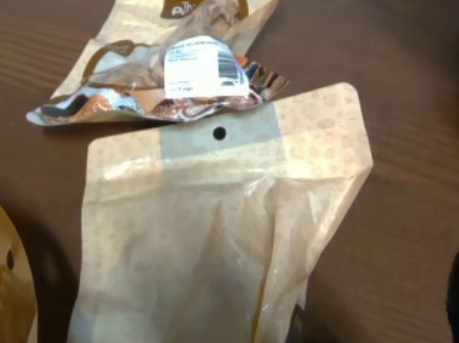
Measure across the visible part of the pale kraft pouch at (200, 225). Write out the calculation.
True span ~ 12.4 cm
Edge pixels: (83, 225), (338, 225)
Span in pixels = 338 - 83 = 255 px
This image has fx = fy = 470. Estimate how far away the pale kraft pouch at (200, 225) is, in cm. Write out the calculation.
Distance from the camera = focal length * true span / span in pixels = 470 * 12.4 / 255 = 22.9 cm
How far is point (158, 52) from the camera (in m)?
0.308
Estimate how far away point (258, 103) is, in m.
0.263
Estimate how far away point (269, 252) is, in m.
0.187
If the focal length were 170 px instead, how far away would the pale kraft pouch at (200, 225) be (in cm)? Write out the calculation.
Distance from the camera = focal length * true span / span in pixels = 170 * 12.4 / 255 = 8.3 cm
